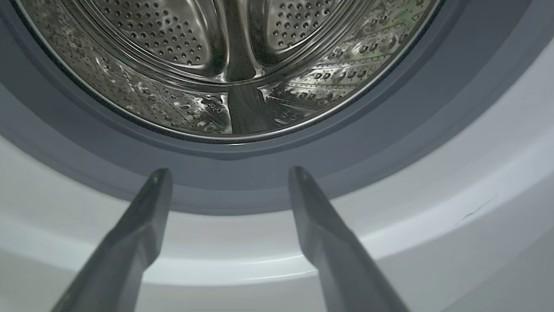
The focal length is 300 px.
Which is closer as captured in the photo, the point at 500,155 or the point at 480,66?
the point at 480,66

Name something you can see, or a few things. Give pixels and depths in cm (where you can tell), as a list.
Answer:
- drum (226, 28): 52.2 cm
- grey ring (226, 182)

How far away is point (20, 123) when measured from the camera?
0.156 metres

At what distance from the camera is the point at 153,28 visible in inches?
19.87

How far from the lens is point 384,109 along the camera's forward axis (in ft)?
0.807

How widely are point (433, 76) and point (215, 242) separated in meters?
0.218

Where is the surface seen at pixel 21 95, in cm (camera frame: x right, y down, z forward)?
(-15.0, -3.6, 15.4)

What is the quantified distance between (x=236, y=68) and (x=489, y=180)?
0.447 m

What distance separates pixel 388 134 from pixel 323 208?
0.158 meters

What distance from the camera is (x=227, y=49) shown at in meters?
0.548

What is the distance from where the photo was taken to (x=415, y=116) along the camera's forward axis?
8.63 inches

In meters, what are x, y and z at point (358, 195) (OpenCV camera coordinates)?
(0.066, 0.033, 0.255)

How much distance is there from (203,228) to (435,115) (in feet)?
0.641

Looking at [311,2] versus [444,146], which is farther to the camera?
[311,2]

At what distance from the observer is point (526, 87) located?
0.671ft

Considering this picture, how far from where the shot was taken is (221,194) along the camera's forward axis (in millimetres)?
228

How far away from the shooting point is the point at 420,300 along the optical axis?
385 mm

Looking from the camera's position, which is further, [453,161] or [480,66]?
[453,161]
